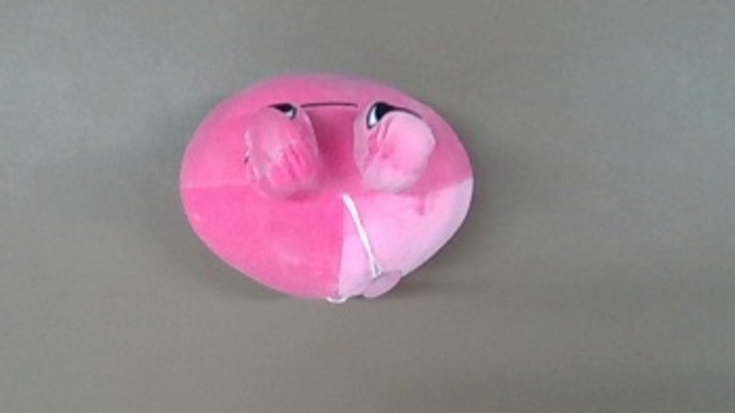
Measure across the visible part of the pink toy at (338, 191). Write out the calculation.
Physical size ~ 17.5 cm
Edge pixels: (202, 123), (443, 243)
Size in the image = sqrt((443 - 202)**2 + (243 - 123)**2) = 269 px
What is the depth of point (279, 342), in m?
0.632
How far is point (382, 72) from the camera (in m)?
0.599
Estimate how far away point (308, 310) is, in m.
0.628
